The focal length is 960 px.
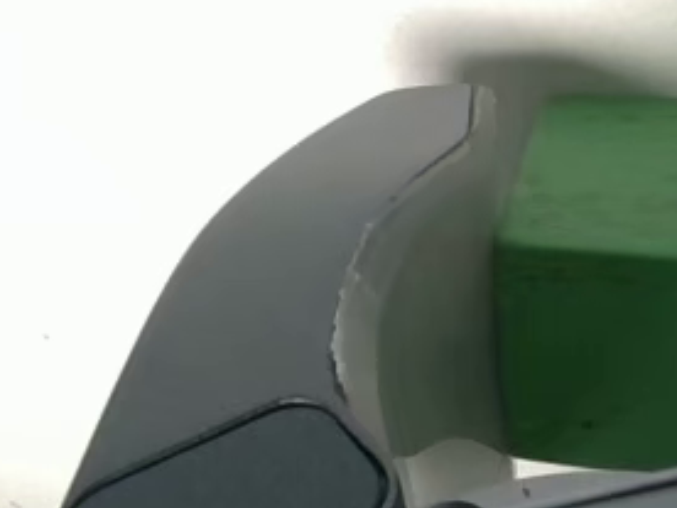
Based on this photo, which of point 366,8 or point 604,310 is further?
point 366,8

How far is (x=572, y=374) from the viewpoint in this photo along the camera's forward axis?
0.389 feet

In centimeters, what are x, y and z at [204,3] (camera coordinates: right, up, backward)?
(-2.1, 4.1, -15.8)

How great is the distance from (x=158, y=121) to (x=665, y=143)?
0.302 feet

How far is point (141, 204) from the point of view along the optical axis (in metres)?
0.191

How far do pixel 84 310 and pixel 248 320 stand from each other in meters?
0.138

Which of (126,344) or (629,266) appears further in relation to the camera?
(126,344)

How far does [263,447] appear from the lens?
0.245ft

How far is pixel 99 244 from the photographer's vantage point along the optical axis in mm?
202

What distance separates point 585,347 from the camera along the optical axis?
4.57 inches

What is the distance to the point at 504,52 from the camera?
0.470ft

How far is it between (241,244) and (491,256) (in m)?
0.034

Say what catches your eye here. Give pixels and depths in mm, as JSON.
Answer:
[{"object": "green cube", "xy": [668, 283], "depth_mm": 109}]

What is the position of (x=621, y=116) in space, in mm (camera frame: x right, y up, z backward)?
(41, 20, -134)

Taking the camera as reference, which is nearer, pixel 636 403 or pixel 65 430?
pixel 636 403

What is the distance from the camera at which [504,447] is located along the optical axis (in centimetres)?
12.8

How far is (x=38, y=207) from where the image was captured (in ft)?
0.662
